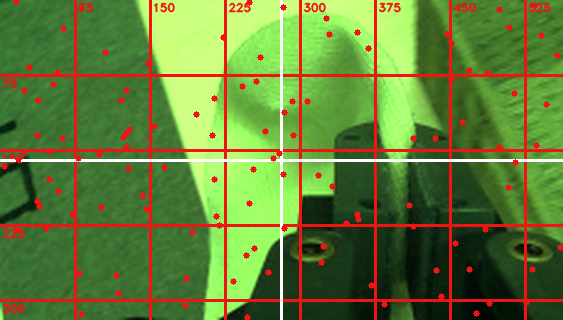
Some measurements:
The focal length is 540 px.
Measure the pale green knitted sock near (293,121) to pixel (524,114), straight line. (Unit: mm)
260 millimetres

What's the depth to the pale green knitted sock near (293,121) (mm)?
153 millimetres

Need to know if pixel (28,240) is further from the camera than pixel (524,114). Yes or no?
yes

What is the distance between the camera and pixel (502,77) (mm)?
363 millimetres

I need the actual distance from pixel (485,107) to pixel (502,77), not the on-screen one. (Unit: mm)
131 millimetres

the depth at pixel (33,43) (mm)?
1252 millimetres

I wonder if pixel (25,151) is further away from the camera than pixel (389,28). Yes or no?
yes

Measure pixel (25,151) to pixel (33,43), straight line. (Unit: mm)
249 millimetres

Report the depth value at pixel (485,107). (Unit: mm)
251 millimetres

